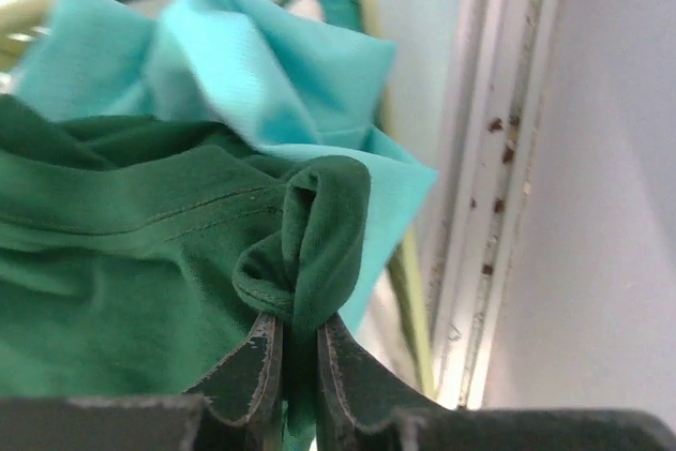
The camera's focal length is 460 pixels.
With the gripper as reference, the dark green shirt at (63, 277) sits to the left.
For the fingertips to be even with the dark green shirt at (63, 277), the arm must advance 2.1 cm.
